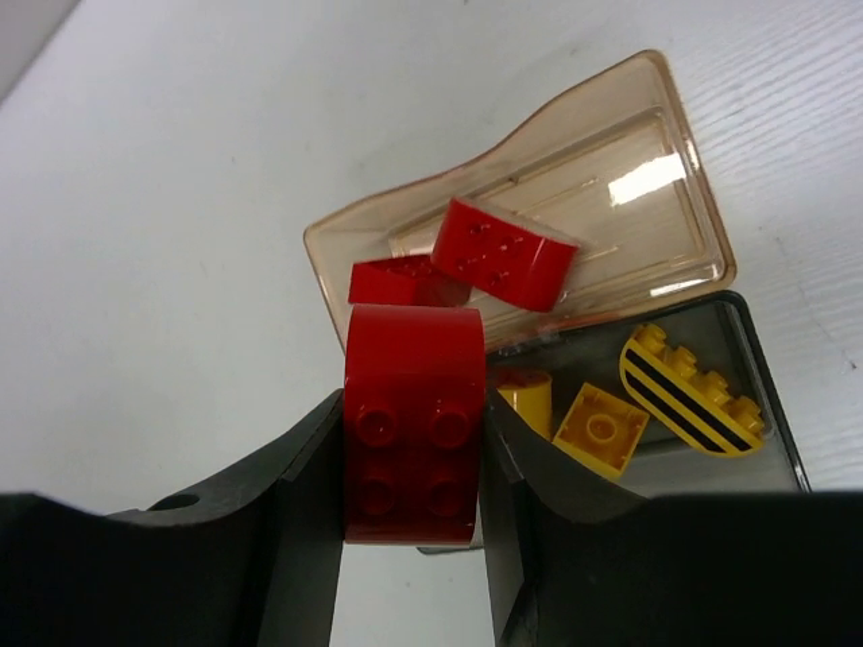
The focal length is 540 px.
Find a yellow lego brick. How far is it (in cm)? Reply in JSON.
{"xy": [693, 403], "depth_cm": 21.0}
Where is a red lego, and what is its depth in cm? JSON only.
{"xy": [414, 357], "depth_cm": 12.2}
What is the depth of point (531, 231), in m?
0.226
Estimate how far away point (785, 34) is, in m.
0.202
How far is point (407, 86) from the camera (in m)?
0.275
